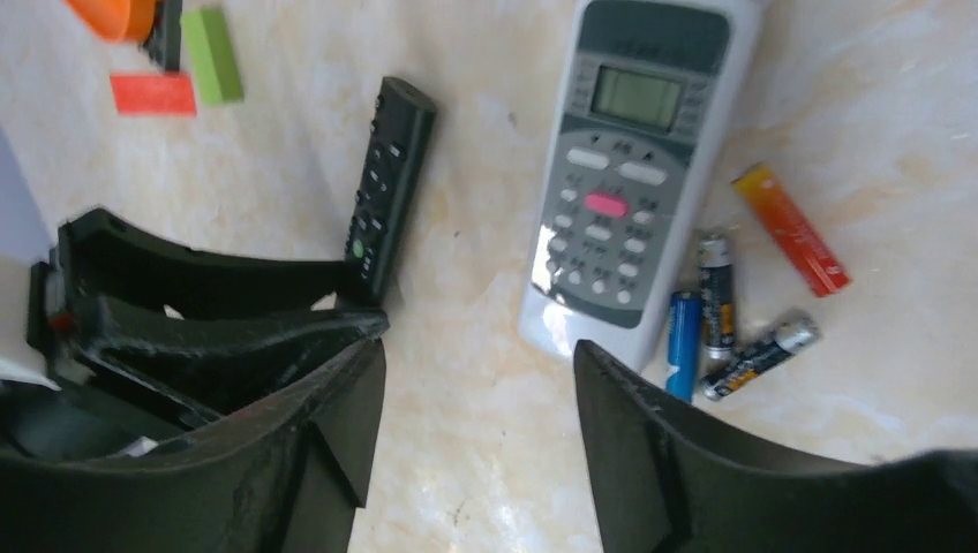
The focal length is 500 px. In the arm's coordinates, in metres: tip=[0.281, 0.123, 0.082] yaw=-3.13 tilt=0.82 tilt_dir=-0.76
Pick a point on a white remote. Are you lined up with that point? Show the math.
White remote: at (660, 54)
Going straight down, the gripper lands at: (564, 297)
Offset right in the image: about 0.028 m
Offset up in the image: about 0.083 m
Image right, in the arm's axes = (cos(yaw), sin(yaw)) = (cos(-3.13), sin(-3.13)) = (-1.000, -0.012)
Image up, in the arm's axes = (-sin(yaw), cos(yaw)) = (0.012, -1.000)
Move = offset right * image right + offset up * image up = 0.028 * (-1.000, -0.012) + 0.083 * (0.012, -1.000) = (-0.027, -0.083) m
New position = tip + move = (0.281, 0.123) + (-0.027, -0.083) = (0.254, 0.040) m
Distance to move = sqrt((-0.027)^2 + (-0.083)^2) = 0.087 m
Lined up (within 0.02 m)? 0.087 >= 0.02, so no
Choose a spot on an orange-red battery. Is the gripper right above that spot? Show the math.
Orange-red battery: at (796, 236)
Going straight down, the gripper lands at: (564, 297)
Offset right in the image: about 0.069 m
Offset up in the image: about 0.032 m
Image right, in the arm's axes = (cos(yaw), sin(yaw)) = (cos(-3.13), sin(-3.13)) = (-1.000, -0.012)
Image up, in the arm's axes = (-sin(yaw), cos(yaw)) = (0.012, -1.000)
Move = offset right * image right + offset up * image up = 0.069 * (-1.000, -0.012) + 0.032 * (0.012, -1.000) = (-0.069, -0.033) m
New position = tip + move = (0.281, 0.123) + (-0.069, -0.033) = (0.212, 0.090) m
Distance to move = sqrt((-0.069)^2 + (-0.033)^2) = 0.076 m
Lined up (within 0.02 m)? 0.076 >= 0.02, so no
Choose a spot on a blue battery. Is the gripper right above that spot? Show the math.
Blue battery: at (687, 304)
Going straight down, the gripper lands at: (564, 297)
Offset right in the image: about 0.042 m
Offset up in the image: about 0.005 m
Image right, in the arm's axes = (cos(yaw), sin(yaw)) = (cos(-3.13), sin(-3.13)) = (-1.000, -0.012)
Image up, in the arm's axes = (-sin(yaw), cos(yaw)) = (0.012, -1.000)
Move = offset right * image right + offset up * image up = 0.042 * (-1.000, -0.012) + 0.005 * (0.012, -1.000) = (-0.042, -0.006) m
New position = tip + move = (0.281, 0.123) + (-0.042, -0.006) = (0.239, 0.117) m
Distance to move = sqrt((-0.042)^2 + (-0.006)^2) = 0.042 m
Lined up (within 0.02 m)? 0.042 >= 0.02, so no
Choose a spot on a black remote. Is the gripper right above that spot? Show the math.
Black remote: at (401, 123)
Going straight down, the gripper lands at: (564, 297)
Offset right in the image: about -0.078 m
Offset up in the image: about 0.061 m
Image right, in the arm's axes = (cos(yaw), sin(yaw)) = (cos(-3.13), sin(-3.13)) = (-1.000, -0.012)
Image up, in the arm's axes = (-sin(yaw), cos(yaw)) = (0.012, -1.000)
Move = offset right * image right + offset up * image up = -0.078 * (-1.000, -0.012) + 0.061 * (0.012, -1.000) = (0.079, -0.060) m
New position = tip + move = (0.281, 0.123) + (0.079, -0.060) = (0.360, 0.063) m
Distance to move = sqrt(0.079^2 + (-0.060)^2) = 0.099 m
Lined up (within 0.02 m)? 0.099 >= 0.02, so no
